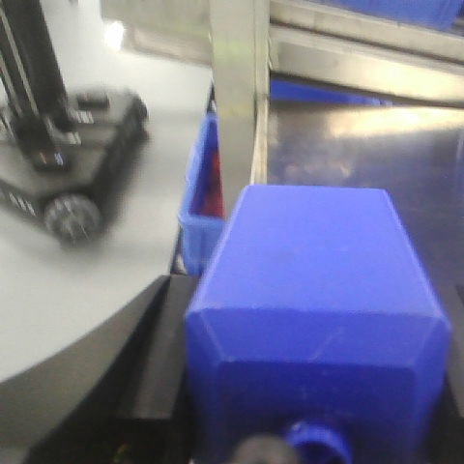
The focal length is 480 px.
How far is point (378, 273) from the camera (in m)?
0.09
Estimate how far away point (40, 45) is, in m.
1.31
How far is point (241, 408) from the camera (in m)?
0.08
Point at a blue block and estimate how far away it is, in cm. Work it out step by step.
Position in the image: (319, 324)
Opposite edges: (186, 323), (448, 326)
Apparent size = √((448 − 186)² + (326 − 323)²) = 262 px
Physical size ≈ 4.1 cm
Depth = focal length × physical size / apparent size = 480 × 4.1 / 262 = 7.5 cm
